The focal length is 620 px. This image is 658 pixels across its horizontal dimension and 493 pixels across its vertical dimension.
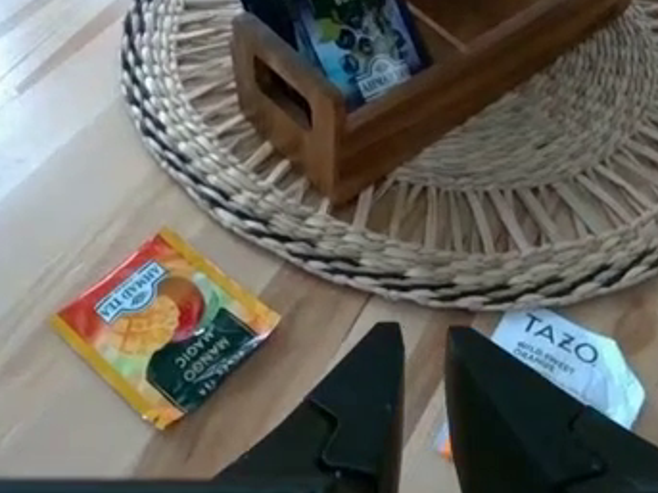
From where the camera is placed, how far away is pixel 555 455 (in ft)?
0.203

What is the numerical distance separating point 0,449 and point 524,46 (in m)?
0.307

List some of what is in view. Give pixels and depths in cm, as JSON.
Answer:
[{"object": "white packet", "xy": [568, 359], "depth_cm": 25.8}, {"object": "orange packet", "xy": [167, 321], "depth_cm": 26.9}]

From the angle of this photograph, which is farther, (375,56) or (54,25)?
(54,25)

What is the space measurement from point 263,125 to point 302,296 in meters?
0.095

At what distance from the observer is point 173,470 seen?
0.787 feet

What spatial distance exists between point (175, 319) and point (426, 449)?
11.8cm

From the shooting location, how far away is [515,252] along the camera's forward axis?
0.287m

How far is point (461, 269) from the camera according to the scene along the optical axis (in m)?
0.283

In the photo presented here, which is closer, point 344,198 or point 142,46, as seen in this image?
point 344,198

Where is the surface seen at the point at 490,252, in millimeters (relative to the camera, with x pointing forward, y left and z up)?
(288, -76, -3)

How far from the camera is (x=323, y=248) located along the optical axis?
29.2 cm

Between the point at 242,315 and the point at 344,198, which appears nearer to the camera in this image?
the point at 242,315

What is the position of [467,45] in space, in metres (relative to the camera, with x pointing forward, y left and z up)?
(0.299, -0.068, 0.098)

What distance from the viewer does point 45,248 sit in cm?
29.6

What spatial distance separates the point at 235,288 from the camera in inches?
10.99

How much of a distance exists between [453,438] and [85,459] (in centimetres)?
19.0

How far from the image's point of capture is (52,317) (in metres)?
0.274
